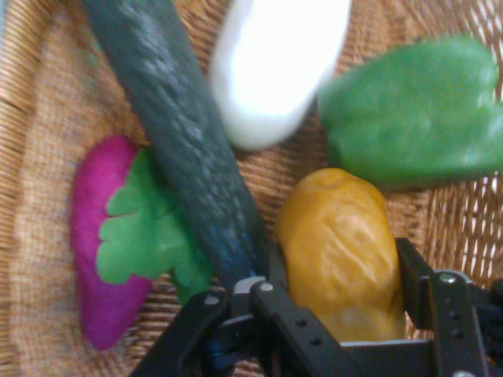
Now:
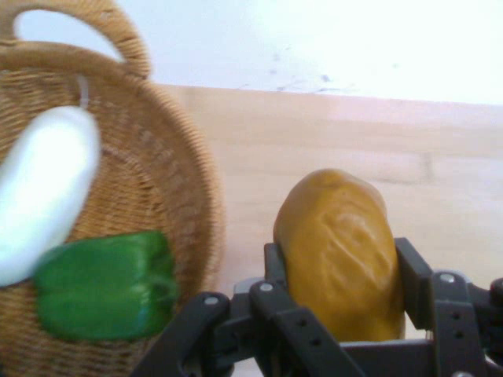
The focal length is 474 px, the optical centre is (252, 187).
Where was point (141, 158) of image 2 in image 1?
out of view
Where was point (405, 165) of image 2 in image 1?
out of view
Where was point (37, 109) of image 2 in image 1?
out of view
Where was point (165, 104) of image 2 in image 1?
out of view
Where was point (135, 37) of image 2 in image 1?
out of view
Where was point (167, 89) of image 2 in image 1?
out of view
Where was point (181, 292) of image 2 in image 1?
out of view
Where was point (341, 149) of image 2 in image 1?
out of view
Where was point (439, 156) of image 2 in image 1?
out of view
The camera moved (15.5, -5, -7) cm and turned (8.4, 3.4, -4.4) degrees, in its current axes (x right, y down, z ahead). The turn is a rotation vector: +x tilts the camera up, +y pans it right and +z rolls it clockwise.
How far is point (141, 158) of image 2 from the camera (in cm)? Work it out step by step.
Same point in image 1: out of view, so can't triangulate
Depth ≈ 36.5 cm
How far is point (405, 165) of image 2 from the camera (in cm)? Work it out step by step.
Same point in image 1: out of view, so can't triangulate
Depth ≈ 38.3 cm
